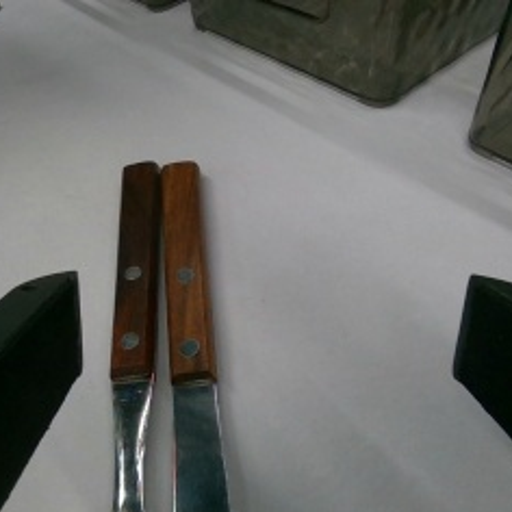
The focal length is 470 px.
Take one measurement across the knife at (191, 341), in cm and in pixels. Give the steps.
Real span ≈ 1.3 cm
Edge pixels: (169, 342), (213, 341)
Span in the image = √((213 - 169)² + (342 - 341)²) = 44 px
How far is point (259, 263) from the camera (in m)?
0.168
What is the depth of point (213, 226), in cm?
18.3
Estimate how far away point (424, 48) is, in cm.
20.9
